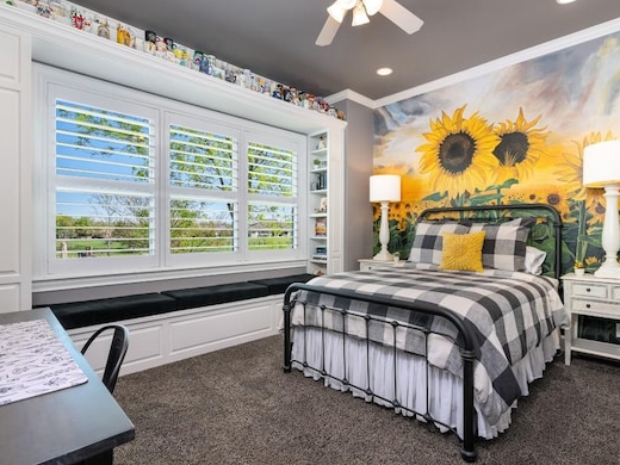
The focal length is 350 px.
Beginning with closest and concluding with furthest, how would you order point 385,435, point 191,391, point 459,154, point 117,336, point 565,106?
1. point 117,336
2. point 385,435
3. point 191,391
4. point 565,106
5. point 459,154

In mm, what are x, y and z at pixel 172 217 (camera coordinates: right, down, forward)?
(-1348, -147, 3552)

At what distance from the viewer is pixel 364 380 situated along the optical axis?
230 centimetres

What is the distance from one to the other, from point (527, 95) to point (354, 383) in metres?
3.14

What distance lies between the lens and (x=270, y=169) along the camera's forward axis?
4.33 metres

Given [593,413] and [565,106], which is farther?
[565,106]

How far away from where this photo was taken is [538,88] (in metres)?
3.25

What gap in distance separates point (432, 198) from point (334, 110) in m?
1.67

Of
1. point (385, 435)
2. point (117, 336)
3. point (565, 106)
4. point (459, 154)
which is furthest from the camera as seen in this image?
point (459, 154)

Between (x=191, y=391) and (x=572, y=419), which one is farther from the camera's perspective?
(x=191, y=391)

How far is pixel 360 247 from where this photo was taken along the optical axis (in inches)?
182

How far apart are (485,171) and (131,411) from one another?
372 cm

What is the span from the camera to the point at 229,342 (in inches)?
135

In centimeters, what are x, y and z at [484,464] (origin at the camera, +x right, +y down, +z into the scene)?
(83, 110, 162)

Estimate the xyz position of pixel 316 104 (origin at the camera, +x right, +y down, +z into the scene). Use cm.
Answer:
(9, -157, 431)

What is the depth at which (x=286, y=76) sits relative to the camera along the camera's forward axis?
3998mm

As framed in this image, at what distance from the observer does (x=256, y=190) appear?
13.8ft

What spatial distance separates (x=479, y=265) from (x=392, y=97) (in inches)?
100

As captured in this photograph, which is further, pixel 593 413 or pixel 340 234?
pixel 340 234

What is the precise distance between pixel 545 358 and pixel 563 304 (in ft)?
1.55

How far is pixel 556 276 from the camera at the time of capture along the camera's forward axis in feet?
9.95

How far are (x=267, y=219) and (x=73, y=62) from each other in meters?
2.31

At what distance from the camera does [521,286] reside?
2.40 metres
